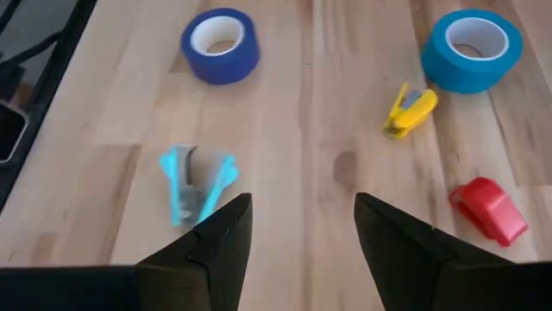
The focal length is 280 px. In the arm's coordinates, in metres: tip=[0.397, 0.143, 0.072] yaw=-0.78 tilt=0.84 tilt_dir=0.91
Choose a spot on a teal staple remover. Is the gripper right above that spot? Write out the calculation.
Teal staple remover: at (188, 204)
Spot straight below the gripper: (315, 240)
Error right in the image ≈ -0.081 m
Error up in the image ≈ 0.021 m
Image right, in the arm's axes = (cos(yaw), sin(yaw)) = (cos(-0.78), sin(-0.78)) = (0.711, -0.703)
Image up, in the arm's axes = (-sin(yaw), cos(yaw)) = (0.703, 0.711)
Move = error right × image right + error up × image up = -0.081 × (0.711, -0.703) + 0.021 × (0.703, 0.711) = (-0.043, 0.072) m
New position = tip + move = (0.397, 0.143) + (-0.043, 0.072) = (0.354, 0.215) m
Distance to move = √((-0.043)² + 0.072²) = 0.084 m
Lined up (within 0.02 m)? 0.084 ≥ 0.02, so no
